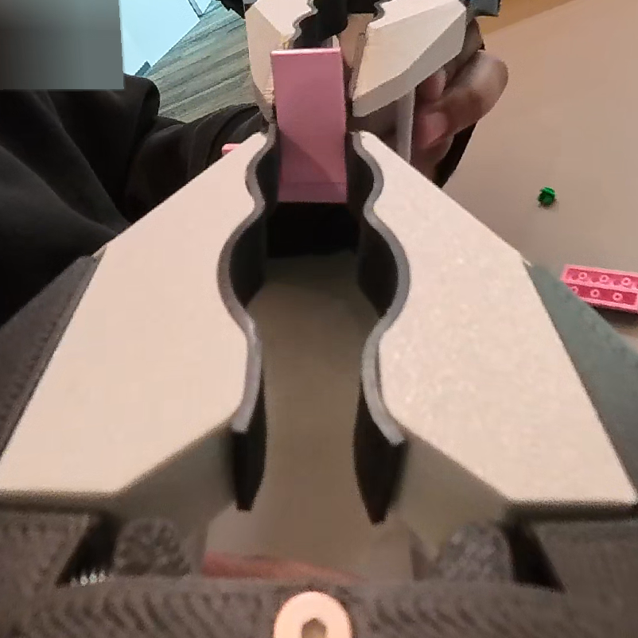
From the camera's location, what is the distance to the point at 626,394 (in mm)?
78

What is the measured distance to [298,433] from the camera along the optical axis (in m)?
0.274

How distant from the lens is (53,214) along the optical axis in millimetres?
290

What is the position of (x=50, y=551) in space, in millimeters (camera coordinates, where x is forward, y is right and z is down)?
(64, -25, 20)

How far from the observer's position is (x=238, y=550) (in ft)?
0.820

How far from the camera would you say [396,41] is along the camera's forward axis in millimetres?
159

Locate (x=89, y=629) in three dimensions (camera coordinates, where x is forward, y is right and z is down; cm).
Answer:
(5.6, -1.8, 2.3)

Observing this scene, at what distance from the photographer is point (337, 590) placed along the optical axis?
5.9 cm

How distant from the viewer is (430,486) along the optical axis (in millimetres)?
74

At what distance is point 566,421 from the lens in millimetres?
75

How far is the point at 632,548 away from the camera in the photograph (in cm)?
6.5
